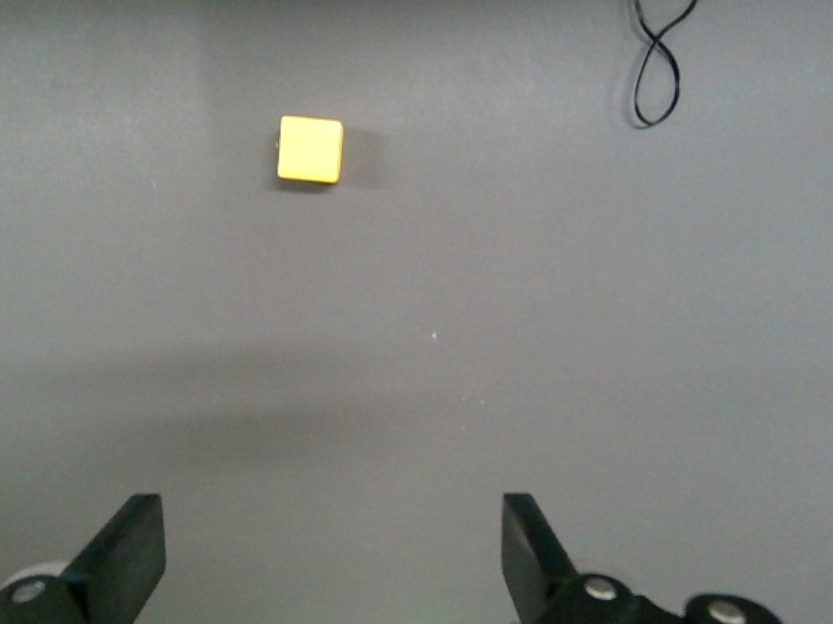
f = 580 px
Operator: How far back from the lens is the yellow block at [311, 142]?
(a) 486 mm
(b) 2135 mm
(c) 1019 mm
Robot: a
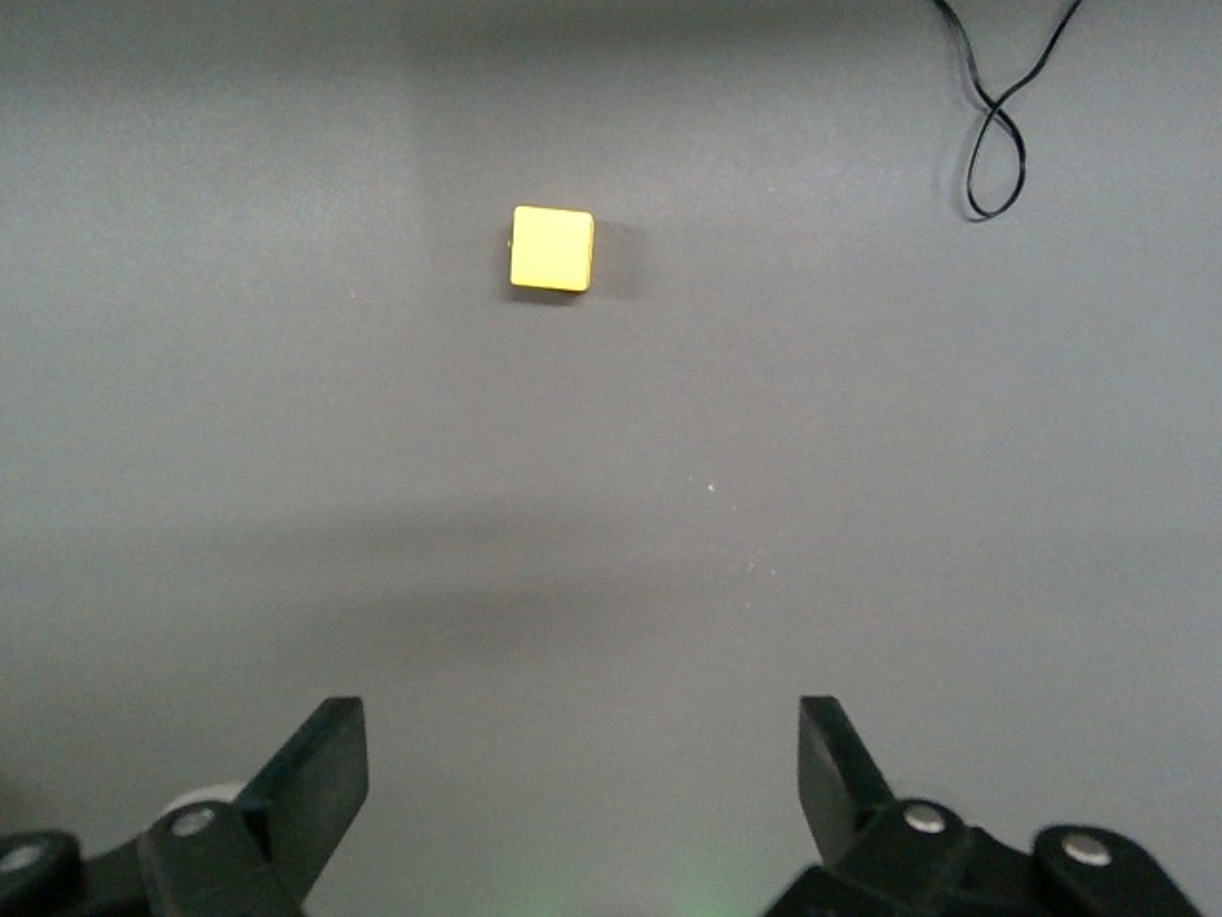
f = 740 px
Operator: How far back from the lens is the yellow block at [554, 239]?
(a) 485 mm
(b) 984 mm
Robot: a
